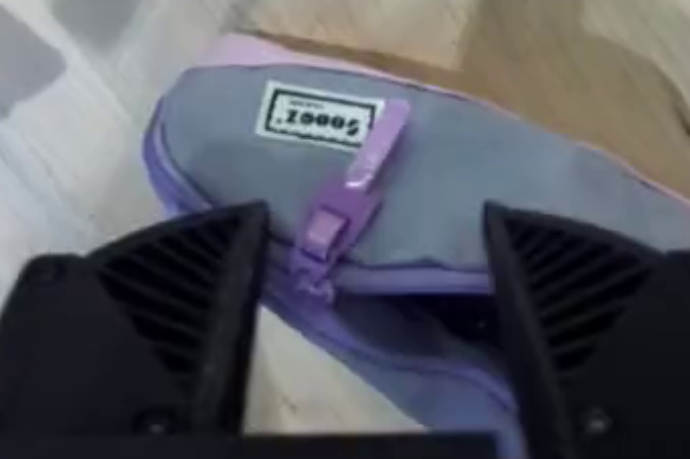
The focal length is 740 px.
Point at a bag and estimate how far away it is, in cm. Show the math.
Location: (373, 154)
Opposite edges: (338, 359), (490, 106)
Size in the image = √((490 - 338)² + (359 - 106)²) = 295 px
True size ≈ 9.5 cm
Distance from the camera = focal length × true size / size in the image = 740 × 9.5 / 295 = 23.8 cm
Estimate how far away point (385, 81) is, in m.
0.25
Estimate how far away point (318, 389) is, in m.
0.34
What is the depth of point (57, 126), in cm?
31.3
